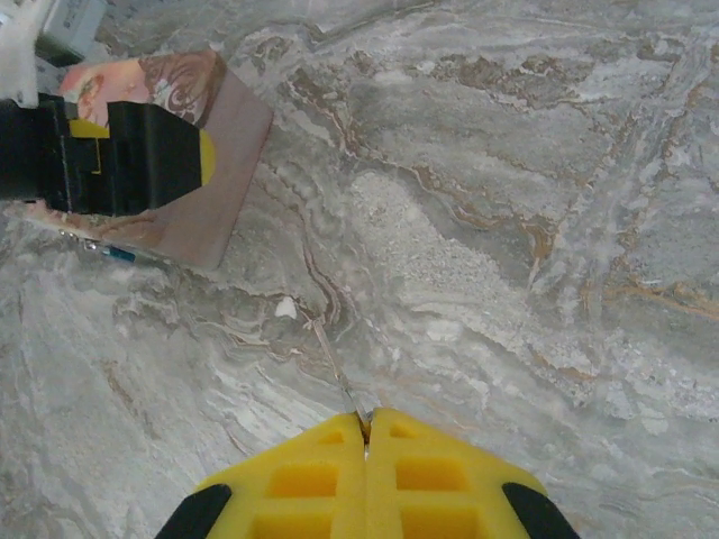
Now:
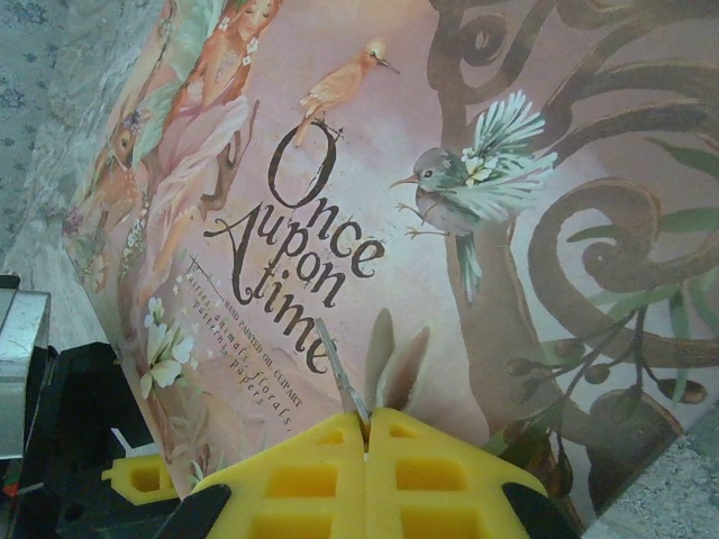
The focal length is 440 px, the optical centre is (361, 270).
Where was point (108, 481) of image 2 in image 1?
moved
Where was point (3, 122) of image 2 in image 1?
out of view
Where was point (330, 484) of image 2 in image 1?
on the gripper
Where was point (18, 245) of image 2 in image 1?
out of view
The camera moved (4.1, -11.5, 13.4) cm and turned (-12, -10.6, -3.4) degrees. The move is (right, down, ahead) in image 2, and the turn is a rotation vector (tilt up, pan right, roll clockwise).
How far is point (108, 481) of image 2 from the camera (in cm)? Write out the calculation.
In image 1: it moved, so can't triangulate
Depth by eye ≈ 15.6 cm
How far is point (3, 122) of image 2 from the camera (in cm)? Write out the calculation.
In image 1: out of view, so can't triangulate
Depth by eye ≈ 56.9 cm
